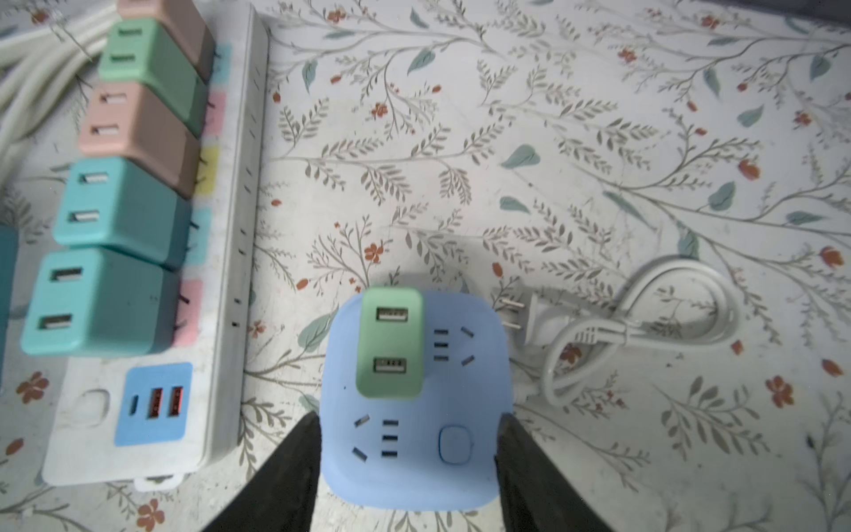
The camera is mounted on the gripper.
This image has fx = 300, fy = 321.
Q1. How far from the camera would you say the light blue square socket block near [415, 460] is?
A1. It's about 14.4 centimeters away.

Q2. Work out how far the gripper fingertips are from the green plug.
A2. roughly 3.0 centimeters

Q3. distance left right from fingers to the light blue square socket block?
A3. Something like 0.4 centimeters to the right.

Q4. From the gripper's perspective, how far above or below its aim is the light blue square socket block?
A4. A correction of 5.8 centimeters down.

